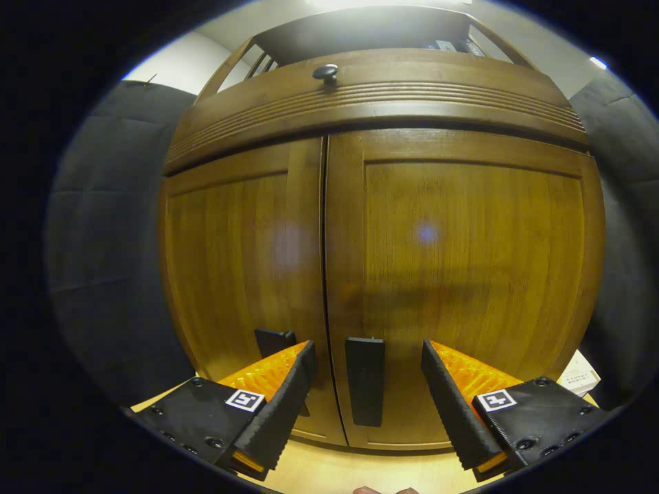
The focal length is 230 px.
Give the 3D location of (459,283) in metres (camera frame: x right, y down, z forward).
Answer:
(0.101, 0.033, 0.149)

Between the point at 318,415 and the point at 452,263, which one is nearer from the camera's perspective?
the point at 452,263

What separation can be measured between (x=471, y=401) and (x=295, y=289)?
0.170 metres

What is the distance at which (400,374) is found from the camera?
174mm

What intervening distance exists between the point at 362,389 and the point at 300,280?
137mm

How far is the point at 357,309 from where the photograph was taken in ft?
0.591

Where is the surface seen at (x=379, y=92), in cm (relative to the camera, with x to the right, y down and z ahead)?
(3.8, -16.8, 15.7)

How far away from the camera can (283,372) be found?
4.06 inches

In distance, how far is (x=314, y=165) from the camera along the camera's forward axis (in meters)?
0.181

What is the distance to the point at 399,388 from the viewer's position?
0.576ft

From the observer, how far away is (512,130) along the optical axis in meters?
0.118

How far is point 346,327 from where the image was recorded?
18.5cm

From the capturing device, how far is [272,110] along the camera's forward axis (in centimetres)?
19.5

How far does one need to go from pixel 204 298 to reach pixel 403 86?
0.350 m

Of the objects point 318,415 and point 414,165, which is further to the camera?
point 318,415

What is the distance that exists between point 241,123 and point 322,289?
0.769ft

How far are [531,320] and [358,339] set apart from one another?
162 millimetres

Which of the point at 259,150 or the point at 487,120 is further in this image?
the point at 259,150

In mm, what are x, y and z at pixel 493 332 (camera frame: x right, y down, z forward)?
(140, 87, 140)

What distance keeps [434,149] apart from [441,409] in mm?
202

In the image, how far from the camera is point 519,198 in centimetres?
12.3
